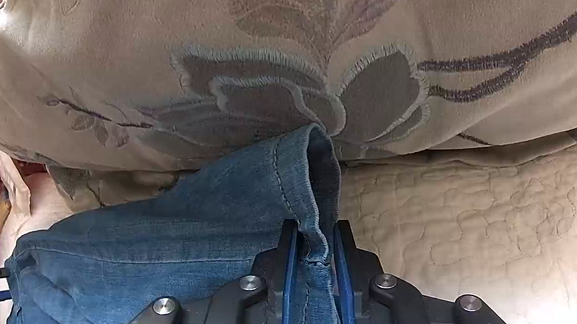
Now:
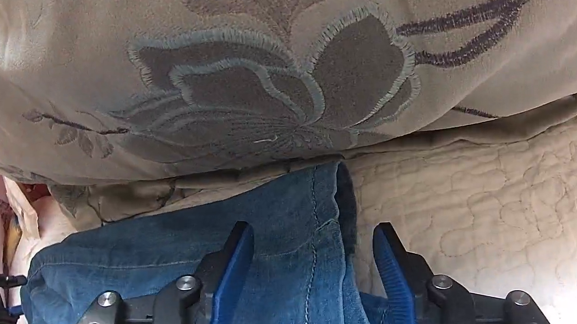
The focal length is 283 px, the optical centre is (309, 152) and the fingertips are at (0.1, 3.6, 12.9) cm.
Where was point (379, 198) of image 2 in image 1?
[377, 207]
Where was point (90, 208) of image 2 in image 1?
[89, 191]
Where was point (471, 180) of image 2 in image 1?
[463, 198]
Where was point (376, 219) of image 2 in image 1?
[373, 226]
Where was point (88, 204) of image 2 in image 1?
[88, 187]
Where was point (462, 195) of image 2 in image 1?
[453, 211]
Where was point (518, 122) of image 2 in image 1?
[511, 149]
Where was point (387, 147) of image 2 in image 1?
[389, 161]
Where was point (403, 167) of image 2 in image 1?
[401, 180]
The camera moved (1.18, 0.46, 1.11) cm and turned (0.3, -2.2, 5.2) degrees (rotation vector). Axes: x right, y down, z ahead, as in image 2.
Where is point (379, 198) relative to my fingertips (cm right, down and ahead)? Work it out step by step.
In image 1: (377, 207)
Lens distortion: small
With the camera's turn undone = (377, 207) rotated by (-0.3, 2.2, -5.2) degrees = (394, 202)
Parallax in x = 394 - 379 = 15 px
Pixels from centre = 394 - 309 = 85 px
Depth = (focal length × move right - pixels from centre × move ahead) / parallax = (283 × 1.18 - 85 × 1.11) / 15 = (333.94 - 94.35) / 15 = 239.59 / 15 = 16.0 cm
Right of the camera = (x - centre x) × depth / focal length = (379 - 309) × 16.0 / 283 = 4.0 cm
Down from the camera = (y - centre y) × depth / focal length = (198 - 152) × 16.0 / 283 = 2.6 cm
From the fingertips = (right, down, depth) - fingertips = (4.0, 2.6, 16.0) - (0.1, 3.6, 12.9) = (3.9, -1.0, 3.1) cm
Would the fingertips close on that exact spot? no
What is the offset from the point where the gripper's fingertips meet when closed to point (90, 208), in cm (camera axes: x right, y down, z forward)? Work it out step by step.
In image 1: (89, 191)
Lens distortion: too large to triangulate
Depth by eye ≈ 21.9 cm
Right of the camera ≈ -22.2 cm
Down from the camera ≈ 5.6 cm
From the fingertips = (right, down, depth) - fingertips = (-22.2, 5.6, 21.9) - (0.1, 3.6, 12.9) = (-22.3, 2.0, 9.0) cm
Would the fingertips close on that exact spot? no
